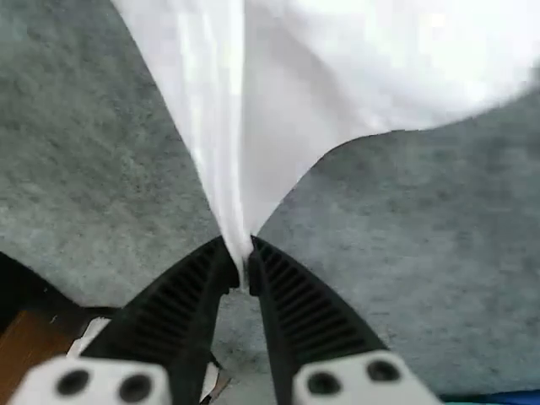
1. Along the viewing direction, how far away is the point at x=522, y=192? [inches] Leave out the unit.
6.1
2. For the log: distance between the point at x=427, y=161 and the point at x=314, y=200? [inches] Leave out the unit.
1.9
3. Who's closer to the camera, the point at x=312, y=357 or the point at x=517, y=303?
point at x=312, y=357
